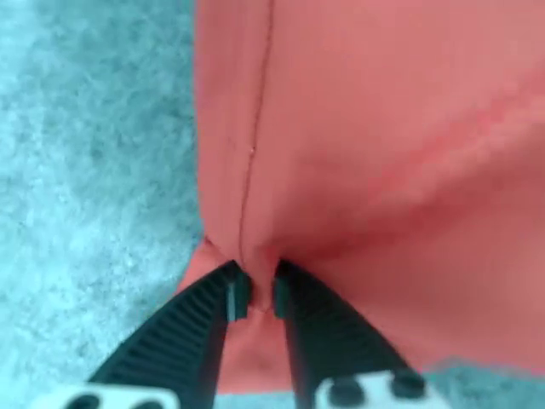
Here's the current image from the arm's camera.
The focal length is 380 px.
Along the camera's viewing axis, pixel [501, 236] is 115 mm out.
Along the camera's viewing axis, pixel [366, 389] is 74 mm out.
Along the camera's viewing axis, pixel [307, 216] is 122 mm out.
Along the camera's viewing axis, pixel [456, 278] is 120 mm out.
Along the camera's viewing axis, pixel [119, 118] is 119 mm out.
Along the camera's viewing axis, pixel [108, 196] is 127 mm out.
